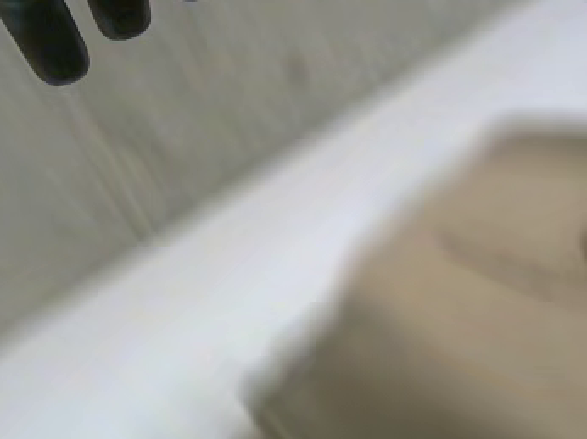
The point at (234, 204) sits 25 inches from the camera.
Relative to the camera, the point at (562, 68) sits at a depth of 25 inches.
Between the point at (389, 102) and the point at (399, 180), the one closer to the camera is the point at (399, 180).
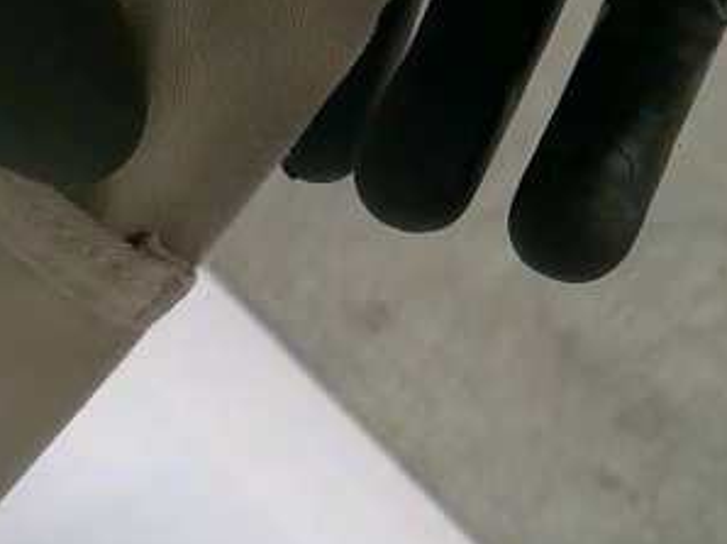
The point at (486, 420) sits 28 inches from the camera.
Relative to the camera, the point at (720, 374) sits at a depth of 26 inches.
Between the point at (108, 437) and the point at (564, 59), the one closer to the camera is the point at (108, 437).
